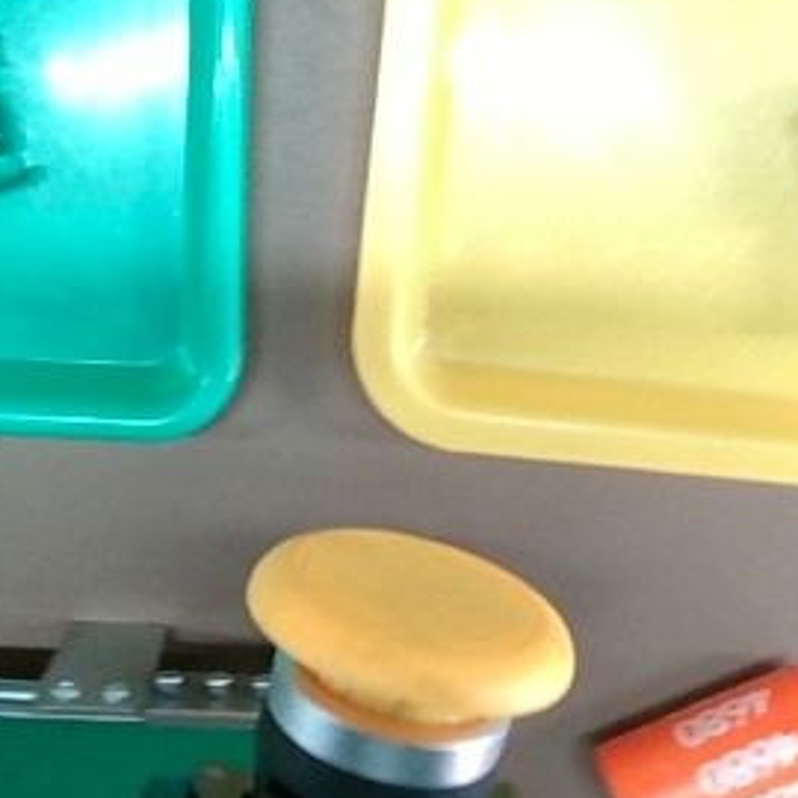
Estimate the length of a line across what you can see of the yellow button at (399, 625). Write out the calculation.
Actual span ≈ 4.3 cm
Opposite edges: (251, 576), (568, 681)
Span in pixels = √((568 − 251)² + (681 − 576)²) = 334 px
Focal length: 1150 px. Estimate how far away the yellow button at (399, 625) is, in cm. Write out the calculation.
Depth = focal length × actual span ÷ span in pixels = 1150 × 4.3 ÷ 334 = 14.8 cm
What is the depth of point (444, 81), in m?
0.36
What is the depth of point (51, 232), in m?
0.37
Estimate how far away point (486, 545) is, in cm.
40.7
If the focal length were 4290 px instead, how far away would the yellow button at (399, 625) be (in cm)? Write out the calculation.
Depth = focal length × actual span ÷ span in pixels = 4290 × 4.3 ÷ 334 = 55.2 cm
